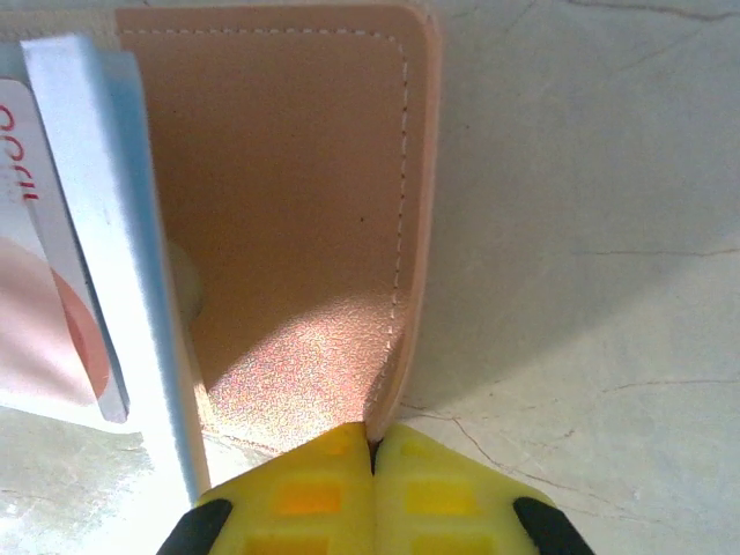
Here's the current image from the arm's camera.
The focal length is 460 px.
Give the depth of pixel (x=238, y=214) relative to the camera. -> That's 91 millimetres.
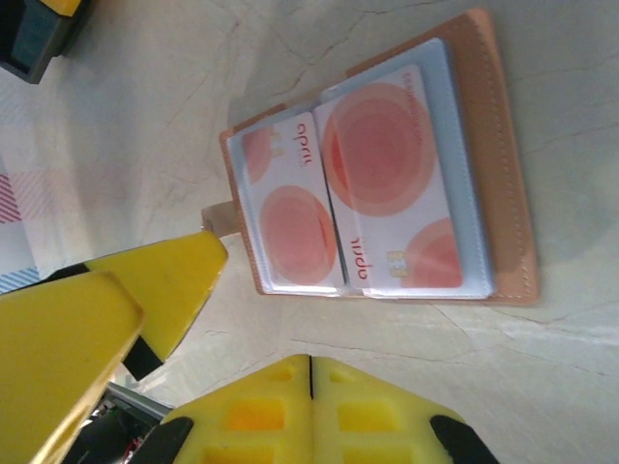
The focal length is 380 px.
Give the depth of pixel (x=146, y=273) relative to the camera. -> That's 169 millimetres.
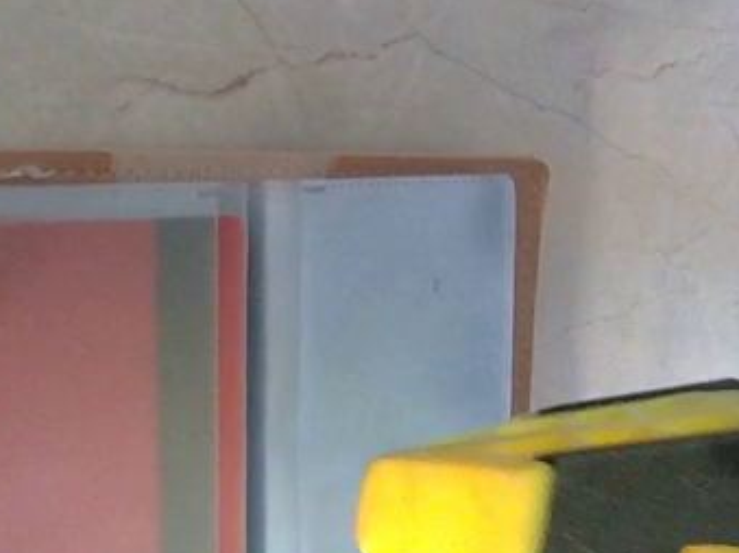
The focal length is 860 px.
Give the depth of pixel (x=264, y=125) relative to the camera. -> That's 157 millimetres.
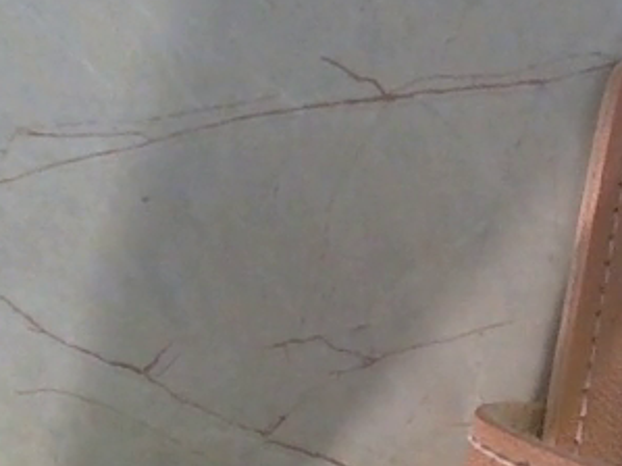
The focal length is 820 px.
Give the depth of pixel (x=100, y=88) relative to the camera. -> That's 90 millimetres.
